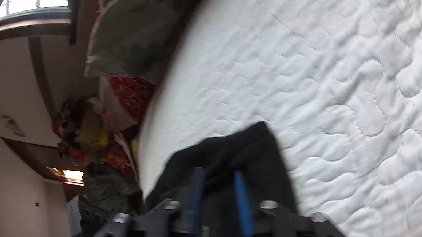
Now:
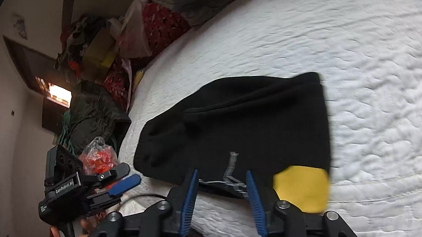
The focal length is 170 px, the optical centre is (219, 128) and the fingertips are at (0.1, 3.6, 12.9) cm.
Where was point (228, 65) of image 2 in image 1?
[182, 129]
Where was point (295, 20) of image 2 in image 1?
[223, 46]
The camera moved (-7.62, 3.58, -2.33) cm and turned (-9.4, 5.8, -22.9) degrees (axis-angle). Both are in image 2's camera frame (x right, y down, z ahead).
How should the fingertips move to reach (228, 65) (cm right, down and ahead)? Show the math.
Same point in image 1: (182, 129)
Lens distortion: small
Without the rotation = (182, 129) rotated by (9.4, -5.8, 22.9) degrees = (171, 82)
Shift in x = 171 − 228 = -57 px
Pixels from centre = 171 − 219 = -48 px
Depth = (focal length × move right − pixels from centre × move ahead) / shift = (170 × (-7.62) − (-48) × (-2.33)) / (-57) = (-1295.4 − 111.84) / (-57) = -1407.24 / (-57) = 24.7 cm
Right of the camera ≈ 1.4 cm
Down from the camera ≈ -9.7 cm
From the fingertips = (right, down, depth) − fingertips = (1.4, -9.7, 24.7) − (0.1, 3.6, 12.9) = (1.3, -13.3, 11.8) cm
Between the fingers? no
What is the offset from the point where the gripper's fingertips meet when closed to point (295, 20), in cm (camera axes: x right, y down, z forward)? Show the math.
Same point in image 1: (223, 46)
Lens distortion: too large to triangulate
Estimated depth ≈ 18.2 cm
Right of the camera ≈ 10.5 cm
Down from the camera ≈ -15.0 cm
From the fingertips = (right, down, depth) − fingertips = (10.5, -15.0, 18.2) − (0.1, 3.6, 12.9) = (10.4, -18.6, 5.3) cm
Between the fingers? no
